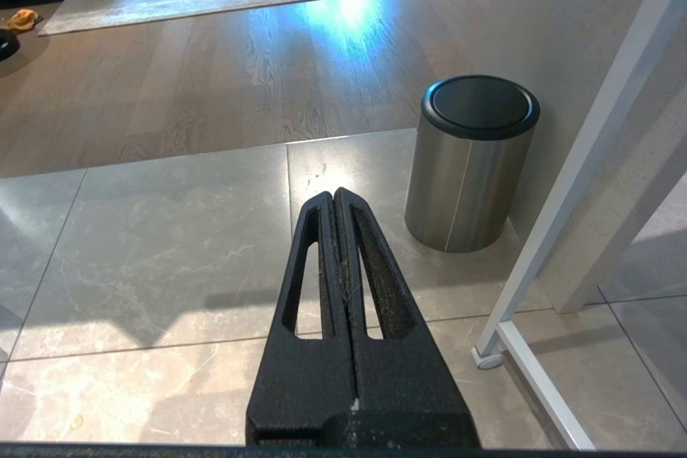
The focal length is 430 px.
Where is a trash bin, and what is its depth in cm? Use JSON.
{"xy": [479, 108], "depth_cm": 76.3}
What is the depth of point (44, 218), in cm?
109.4
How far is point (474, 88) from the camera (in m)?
0.795
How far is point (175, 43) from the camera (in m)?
1.659
